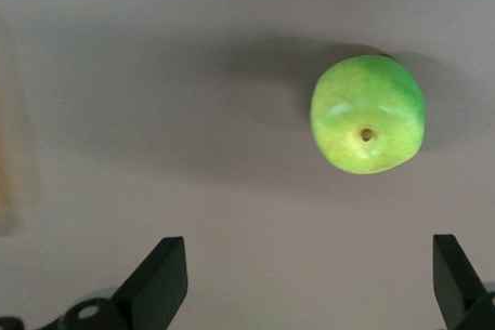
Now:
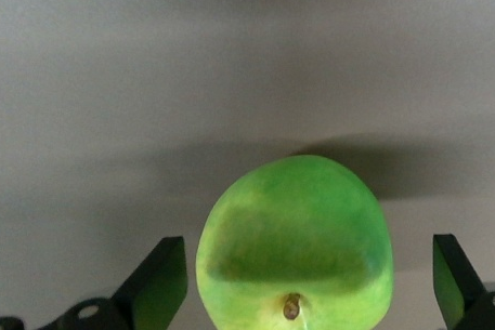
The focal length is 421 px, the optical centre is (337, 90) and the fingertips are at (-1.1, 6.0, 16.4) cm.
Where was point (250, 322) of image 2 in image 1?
[341, 138]
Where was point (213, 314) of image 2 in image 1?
[320, 129]
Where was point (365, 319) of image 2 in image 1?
[408, 149]
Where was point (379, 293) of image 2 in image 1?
[417, 136]
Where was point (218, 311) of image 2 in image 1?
[325, 127]
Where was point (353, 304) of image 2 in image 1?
[404, 137]
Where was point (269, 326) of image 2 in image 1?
[351, 142]
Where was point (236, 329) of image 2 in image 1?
[333, 139]
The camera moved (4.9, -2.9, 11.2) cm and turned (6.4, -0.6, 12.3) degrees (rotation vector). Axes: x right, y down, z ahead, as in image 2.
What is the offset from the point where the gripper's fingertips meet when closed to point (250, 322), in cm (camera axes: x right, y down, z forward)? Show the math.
Same point in image 1: (341, 138)
Lens distortion: small
With the camera's turn undone = (341, 138) rotated by (-6.4, 0.6, -12.3) degrees = (361, 184)
Shift in y = 184 - 322 = -138 px
Pixels from centre = 184 - 90 = 94 px
Depth = (focal length × move down - pixels from centre × move ahead) / shift = (421 × (-2.9) - 94 × 11.2) / (-138) = (-1220.9 - 1052.8) / (-138) = -2273.7 / (-138) = 16.5 cm
Right of the camera ≈ -3.4 cm
Down from the camera ≈ 9.3 cm
From the fingertips = (right, down, depth) - fingertips = (-3.4, 9.3, 16.5) - (-1.1, 6.0, 16.4) = (-2.3, 3.3, 0.1) cm
Between the fingers? no
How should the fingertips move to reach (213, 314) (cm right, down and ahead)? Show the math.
Same point in image 1: (320, 129)
Lens distortion: small
With the camera's turn undone = (320, 129) rotated by (-6.4, 0.6, -12.3) degrees = (338, 179)
Shift in y = 179 - 314 = -135 px
Pixels from centre = 179 - 90 = 89 px
Depth = (focal length × move down - pixels from centre × move ahead) / shift = (421 × (-2.9) - 89 × 11.2) / (-135) = (-1220.9 - 996.8) / (-135) = -2217.7 / (-135) = 16.4 cm
Right of the camera = (x - centre x) × depth / focal length = (213 - 337) × 16.4 / 421 = -4.8 cm
Down from the camera = (y - centre y) × depth / focal length = (314 - 90) × 16.4 / 421 = 8.7 cm
From the fingertips = (right, down, depth) - fingertips = (-4.8, 8.7, 16.4) - (-1.1, 6.0, 16.4) = (-3.7, 2.7, 0.0) cm
Between the fingers? no
